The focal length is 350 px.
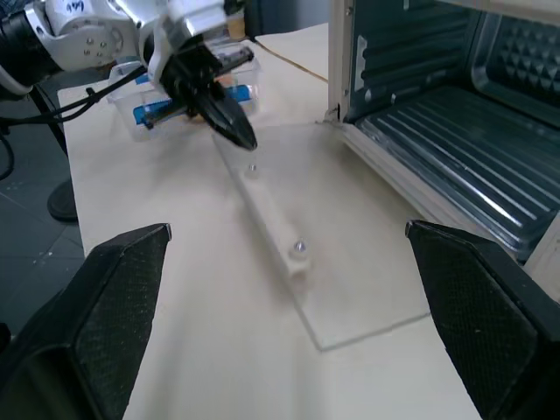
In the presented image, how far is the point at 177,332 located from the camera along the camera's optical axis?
9.76 inches

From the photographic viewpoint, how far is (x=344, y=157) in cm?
38.7

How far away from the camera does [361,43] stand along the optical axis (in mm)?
335

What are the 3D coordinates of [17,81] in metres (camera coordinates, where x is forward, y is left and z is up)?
(0.315, 0.235, 0.115)

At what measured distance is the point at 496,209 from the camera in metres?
0.261

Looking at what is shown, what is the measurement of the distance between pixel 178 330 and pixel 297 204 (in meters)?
0.155

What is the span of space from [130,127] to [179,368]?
0.323 meters

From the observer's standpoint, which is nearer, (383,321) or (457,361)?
(457,361)

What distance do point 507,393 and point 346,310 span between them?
0.623 feet

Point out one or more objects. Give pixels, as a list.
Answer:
- clear plastic food container (243, 77)

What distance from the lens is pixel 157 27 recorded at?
29.7 centimetres

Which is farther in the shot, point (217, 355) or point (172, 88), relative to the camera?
point (172, 88)

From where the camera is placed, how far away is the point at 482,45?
0.385 meters

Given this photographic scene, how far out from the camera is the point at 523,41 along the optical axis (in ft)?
1.162

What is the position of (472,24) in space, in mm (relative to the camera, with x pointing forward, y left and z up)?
(372, -212, 198)

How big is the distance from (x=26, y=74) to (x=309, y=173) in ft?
0.923

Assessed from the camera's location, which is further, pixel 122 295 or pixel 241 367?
pixel 241 367

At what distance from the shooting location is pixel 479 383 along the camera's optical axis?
69 millimetres
